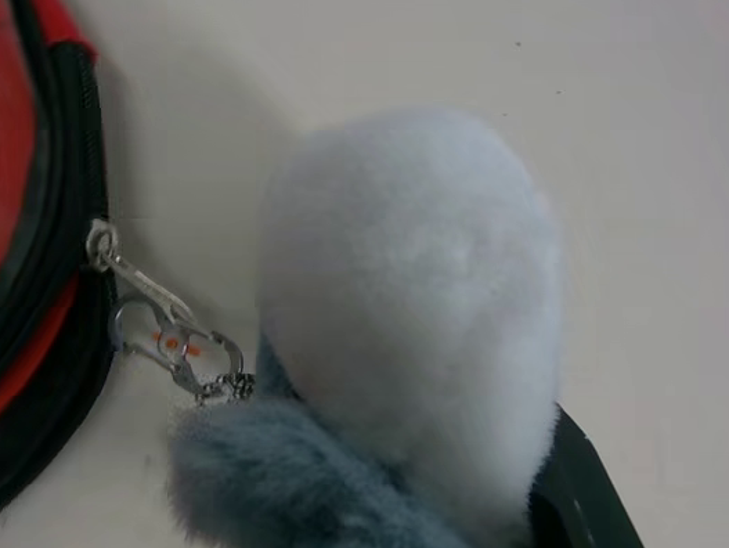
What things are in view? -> A white and grey-blue plush item, a silver clip with a small chain, part of a red and black zipped bag, and a dark object at the lower right are in view.
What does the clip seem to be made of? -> It seems to be made of shiny silver-coloured metal.
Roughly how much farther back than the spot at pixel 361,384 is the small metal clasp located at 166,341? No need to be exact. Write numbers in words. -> three inches
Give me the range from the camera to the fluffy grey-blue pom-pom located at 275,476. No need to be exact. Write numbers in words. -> two inches
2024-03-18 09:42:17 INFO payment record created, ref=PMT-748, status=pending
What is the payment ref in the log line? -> PMT-748
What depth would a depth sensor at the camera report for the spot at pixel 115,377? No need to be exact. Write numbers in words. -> five inches
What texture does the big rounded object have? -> It has a soft, fuzzy texture with short pile.
